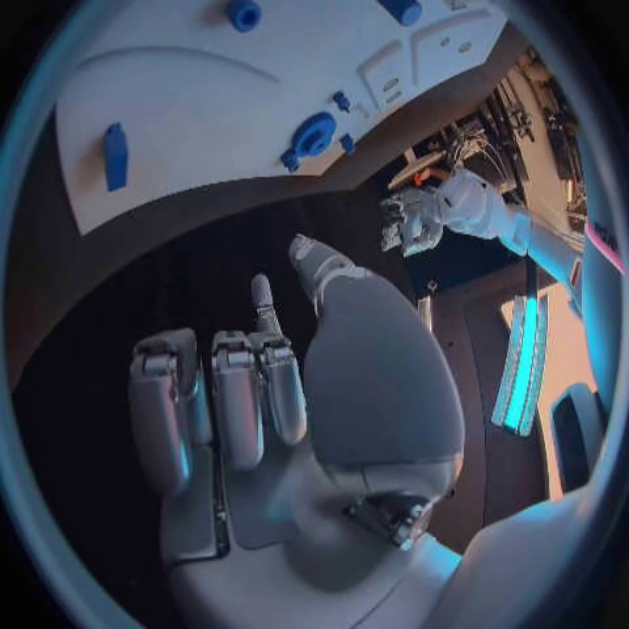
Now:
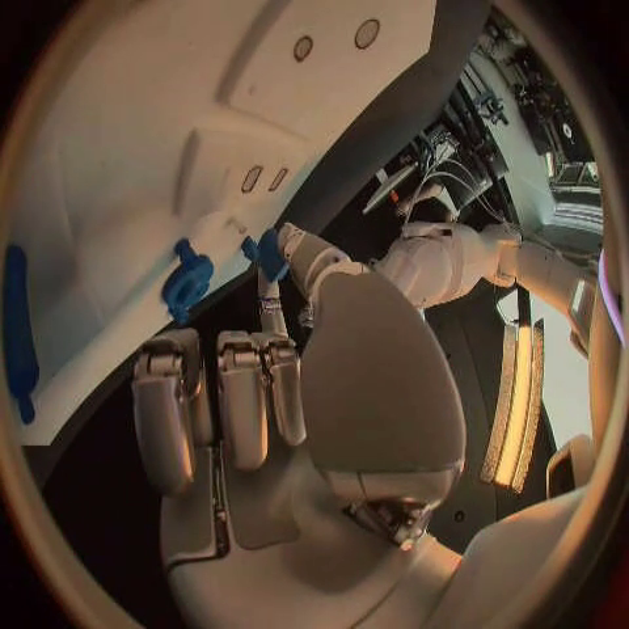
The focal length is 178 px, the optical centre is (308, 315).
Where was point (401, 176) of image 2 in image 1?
[428, 160]
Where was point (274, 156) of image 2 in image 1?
[402, 81]
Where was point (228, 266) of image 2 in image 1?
[323, 153]
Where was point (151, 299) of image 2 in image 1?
[294, 123]
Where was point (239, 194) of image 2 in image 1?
[380, 89]
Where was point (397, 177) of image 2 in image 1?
[424, 161]
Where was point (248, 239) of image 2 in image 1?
[348, 135]
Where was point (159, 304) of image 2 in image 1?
[289, 137]
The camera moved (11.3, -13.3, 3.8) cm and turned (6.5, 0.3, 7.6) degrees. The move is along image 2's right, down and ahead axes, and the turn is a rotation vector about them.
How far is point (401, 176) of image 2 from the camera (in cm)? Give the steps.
Match in image 1: (428, 160)
Lens distortion: too large to triangulate
Estimated depth ≈ 113.5 cm
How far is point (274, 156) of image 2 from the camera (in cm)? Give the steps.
Match in image 1: (402, 81)
Lens distortion: too large to triangulate
Estimated depth ≈ 11.8 cm
